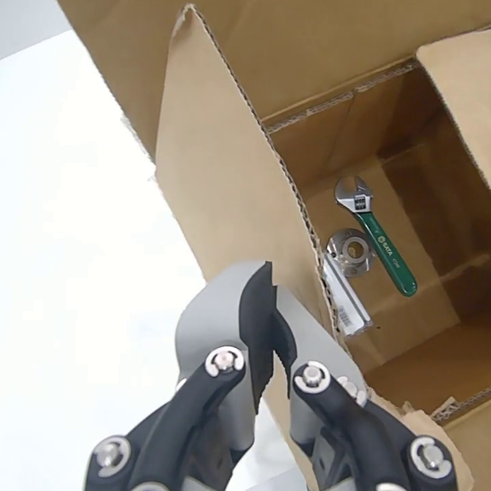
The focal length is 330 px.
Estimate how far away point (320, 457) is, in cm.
8.7
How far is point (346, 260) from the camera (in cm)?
37.0
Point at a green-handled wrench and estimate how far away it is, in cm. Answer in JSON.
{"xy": [376, 242], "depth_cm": 37.1}
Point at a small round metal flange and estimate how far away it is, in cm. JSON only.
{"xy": [350, 252], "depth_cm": 37.5}
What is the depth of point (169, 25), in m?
0.154
